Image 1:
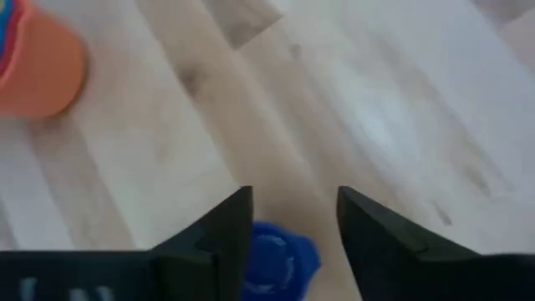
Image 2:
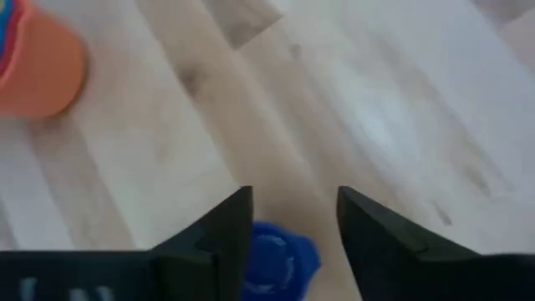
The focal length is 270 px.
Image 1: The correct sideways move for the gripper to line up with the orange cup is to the left.
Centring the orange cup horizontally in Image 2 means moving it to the right.
